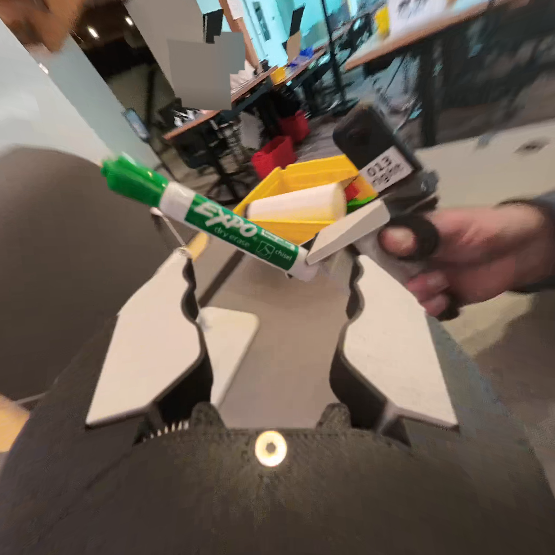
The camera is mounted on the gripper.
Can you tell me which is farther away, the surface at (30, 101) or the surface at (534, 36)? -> The surface at (30, 101).
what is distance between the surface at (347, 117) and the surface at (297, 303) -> 0.28 m.
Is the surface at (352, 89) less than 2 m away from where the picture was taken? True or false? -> False.
